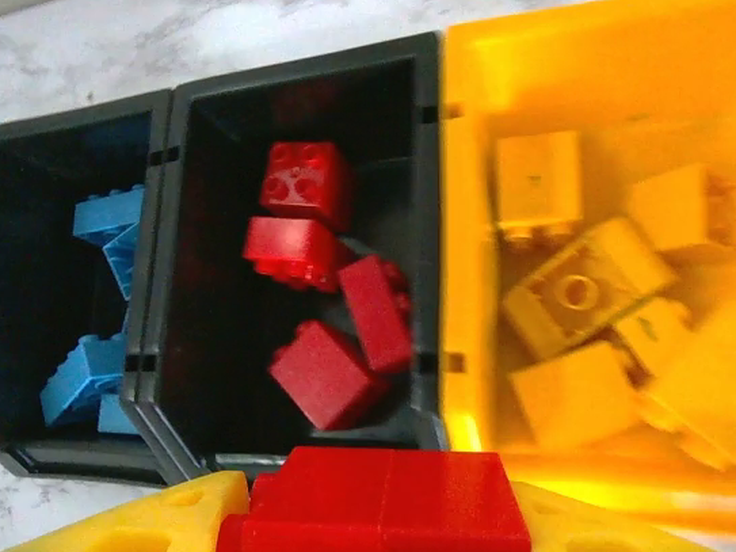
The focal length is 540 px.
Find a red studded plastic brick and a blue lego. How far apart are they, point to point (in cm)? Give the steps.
Red studded plastic brick: pixel (320, 370), depth ≈ 23.2 cm
Blue lego: pixel (91, 370), depth ≈ 25.0 cm
Difference in the image plane ≈ 11.0 cm
Depth difference = 25.0 − 23.2 = 1.8 cm
Straight-line distance = √(difference in the image plane² + depth difference²) = √(11.0² + 1.8²) = 11.1 cm
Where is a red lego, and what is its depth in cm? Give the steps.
Position in the image: (308, 178)
Edge pixels: (266, 173), (351, 190)
Apparent span = √((351 − 266)² + (190 − 173)²) = 87 px
Actual span ≈ 4.3 cm
Depth = focal length × actual span ÷ apparent span = 540 × 4.3 ÷ 87 = 26.7 cm
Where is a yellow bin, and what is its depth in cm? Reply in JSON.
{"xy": [670, 79], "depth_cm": 20.7}
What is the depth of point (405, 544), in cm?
6.0
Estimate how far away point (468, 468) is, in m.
0.078
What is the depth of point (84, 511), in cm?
30.3
